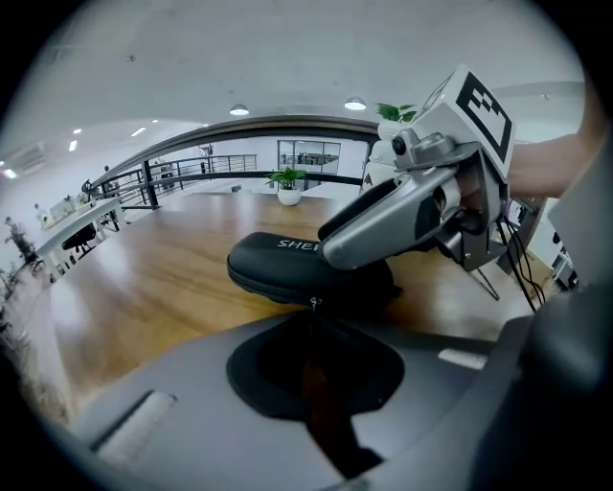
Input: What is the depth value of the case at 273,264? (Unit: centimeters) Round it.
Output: 11
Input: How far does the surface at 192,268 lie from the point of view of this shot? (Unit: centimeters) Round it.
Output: 16
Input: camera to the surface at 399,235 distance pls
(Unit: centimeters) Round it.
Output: 8
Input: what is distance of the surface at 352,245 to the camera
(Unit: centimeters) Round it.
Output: 8
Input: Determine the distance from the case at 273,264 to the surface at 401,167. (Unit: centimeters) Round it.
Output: 15
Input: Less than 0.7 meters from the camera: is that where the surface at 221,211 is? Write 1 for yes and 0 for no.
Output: 1
